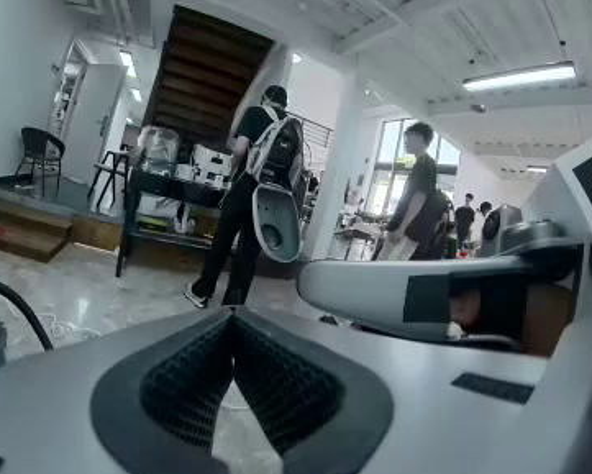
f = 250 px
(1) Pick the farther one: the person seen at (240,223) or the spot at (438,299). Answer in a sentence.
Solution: Of the person seen at (240,223) and the spot at (438,299), the more distant from the viewpoint is the person seen at (240,223).
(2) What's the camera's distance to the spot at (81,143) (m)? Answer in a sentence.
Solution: From where the picture was taken, the spot at (81,143) is about 2.67 metres away.
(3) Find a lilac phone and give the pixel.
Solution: I can't answer that: there isn't a lilac phone in the photo.
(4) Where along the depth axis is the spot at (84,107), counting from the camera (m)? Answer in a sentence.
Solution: The distance between the lens and the spot at (84,107) is 2.58 metres.
